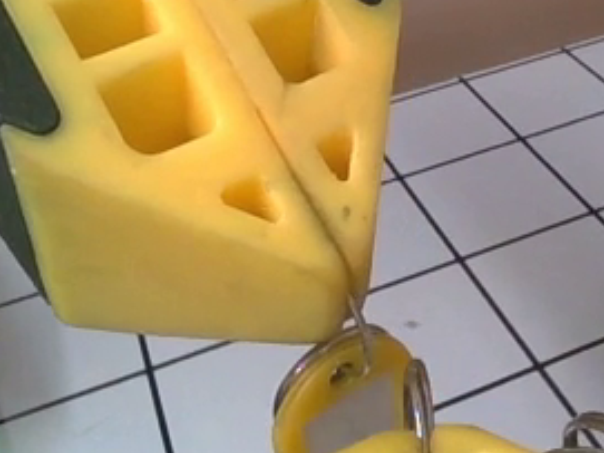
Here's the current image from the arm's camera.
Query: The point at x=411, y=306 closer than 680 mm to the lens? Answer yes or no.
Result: yes
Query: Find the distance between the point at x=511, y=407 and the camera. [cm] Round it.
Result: Roughly 47 cm from the viewpoint.
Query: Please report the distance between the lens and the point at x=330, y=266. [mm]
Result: Close to 96 mm.
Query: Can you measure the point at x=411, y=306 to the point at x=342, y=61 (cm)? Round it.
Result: Around 44 cm.
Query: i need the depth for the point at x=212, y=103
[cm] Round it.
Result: 10 cm.
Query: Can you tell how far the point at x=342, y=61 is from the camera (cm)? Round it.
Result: Roughly 11 cm.
